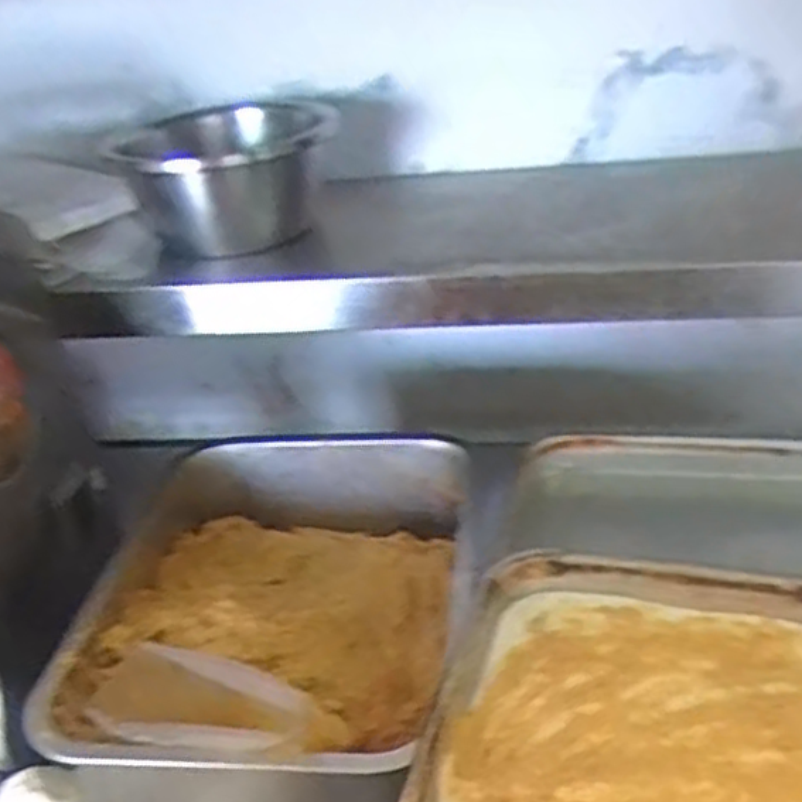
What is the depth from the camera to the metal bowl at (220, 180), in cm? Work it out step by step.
Edges: (101, 151), (337, 115)
True size across the line of sight ~ 21.0 cm
Size in pixels = sqrt((337 - 101)**2 + (151 - 115)**2) = 239 px
Focal length ~ 960 px
Distance = focal length * true size / size in pixels = 960 * 21.0 / 239 = 84.4 cm
